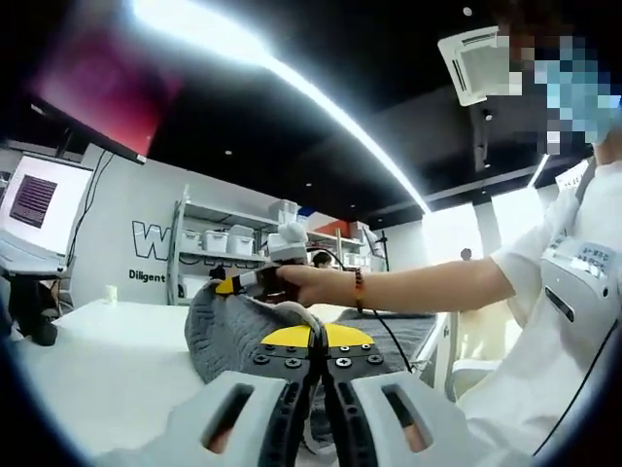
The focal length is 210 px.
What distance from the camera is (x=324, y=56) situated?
1509mm

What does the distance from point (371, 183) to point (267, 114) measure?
249.9 cm

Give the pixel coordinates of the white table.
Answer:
[107,375]

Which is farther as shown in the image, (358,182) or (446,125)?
(358,182)

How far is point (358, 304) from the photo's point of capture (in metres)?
0.279

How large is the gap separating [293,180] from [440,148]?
271.5 cm

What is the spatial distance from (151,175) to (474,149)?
541.5 centimetres

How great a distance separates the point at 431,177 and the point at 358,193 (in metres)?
1.713

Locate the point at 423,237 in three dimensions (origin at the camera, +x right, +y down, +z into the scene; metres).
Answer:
(3.081, 0.135, 5.262)

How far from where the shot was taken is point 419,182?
400.0cm

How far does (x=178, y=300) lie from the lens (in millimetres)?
1747

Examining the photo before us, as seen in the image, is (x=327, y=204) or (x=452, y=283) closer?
(x=452, y=283)

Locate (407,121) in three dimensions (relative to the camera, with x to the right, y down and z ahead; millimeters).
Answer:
(1315, -1580, 2379)

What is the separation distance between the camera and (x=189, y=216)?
2.496m

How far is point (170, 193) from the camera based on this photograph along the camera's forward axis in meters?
2.390

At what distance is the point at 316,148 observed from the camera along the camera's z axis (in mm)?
2841

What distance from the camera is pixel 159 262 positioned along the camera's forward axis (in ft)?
7.002

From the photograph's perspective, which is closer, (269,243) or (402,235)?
(269,243)
